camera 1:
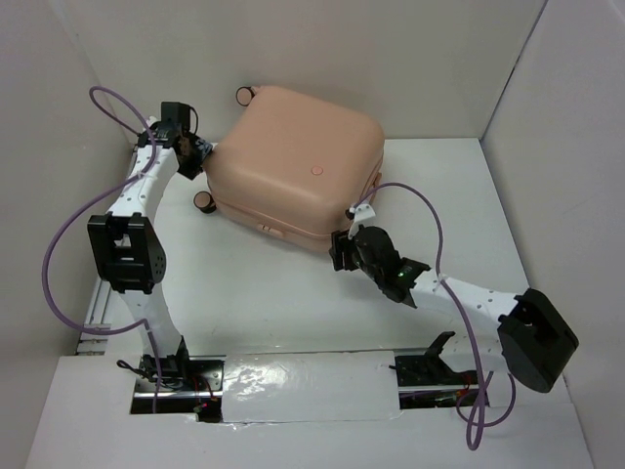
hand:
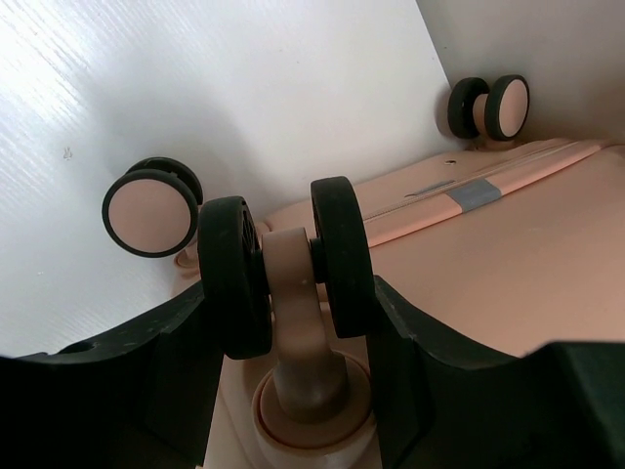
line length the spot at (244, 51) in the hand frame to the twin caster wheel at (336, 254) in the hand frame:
8.3 in
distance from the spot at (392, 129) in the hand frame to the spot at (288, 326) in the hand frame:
10.3 in
